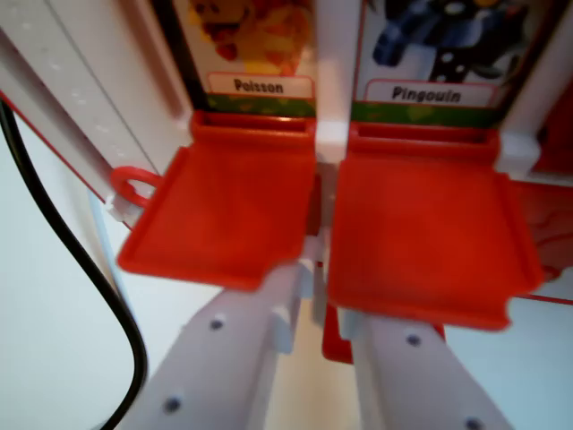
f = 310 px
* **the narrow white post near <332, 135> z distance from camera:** 5.8 cm
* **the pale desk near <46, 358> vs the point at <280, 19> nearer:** The point at <280, 19>
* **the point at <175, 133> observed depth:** 6.7 cm
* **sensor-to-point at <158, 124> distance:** 6.7 cm
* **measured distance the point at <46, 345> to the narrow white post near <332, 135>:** 17.5 cm
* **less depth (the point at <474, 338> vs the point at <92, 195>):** The point at <474, 338>
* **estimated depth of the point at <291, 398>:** 12.4 cm
